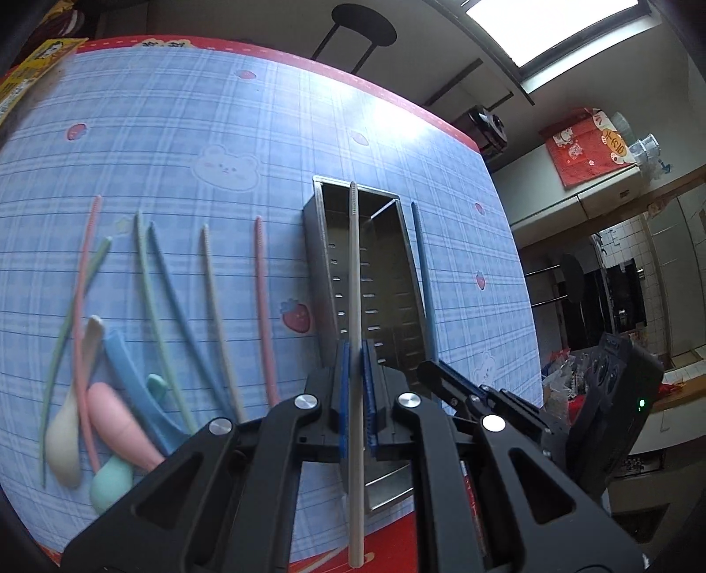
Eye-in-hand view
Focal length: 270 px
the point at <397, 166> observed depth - 35.3 centimetres
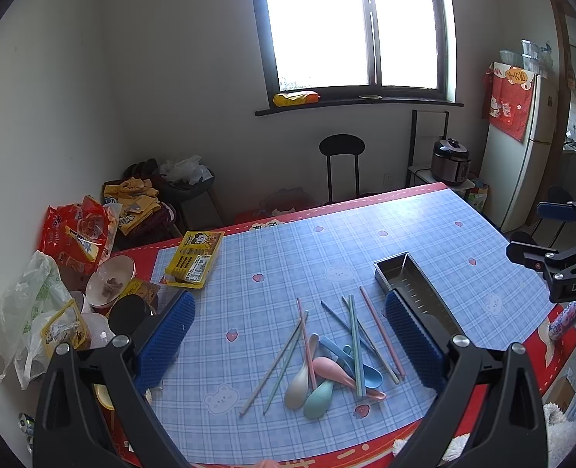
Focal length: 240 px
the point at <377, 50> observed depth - 110.0 centimetres
